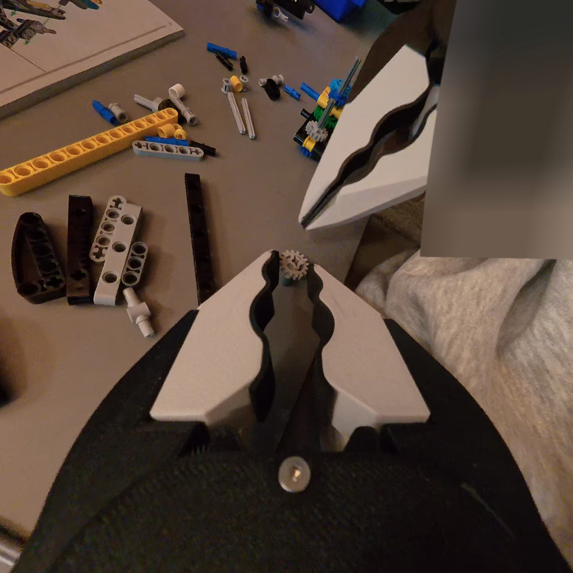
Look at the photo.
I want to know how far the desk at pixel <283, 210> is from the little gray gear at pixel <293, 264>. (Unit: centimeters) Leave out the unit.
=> 5.8
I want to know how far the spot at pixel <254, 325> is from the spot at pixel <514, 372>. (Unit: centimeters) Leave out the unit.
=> 11.7
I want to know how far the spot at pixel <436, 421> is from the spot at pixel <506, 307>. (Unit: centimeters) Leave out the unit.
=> 7.8
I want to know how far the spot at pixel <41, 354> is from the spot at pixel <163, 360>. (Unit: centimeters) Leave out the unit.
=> 7.1
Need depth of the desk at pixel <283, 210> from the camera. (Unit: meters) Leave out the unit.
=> 0.190
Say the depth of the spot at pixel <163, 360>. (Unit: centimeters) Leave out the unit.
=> 7.9
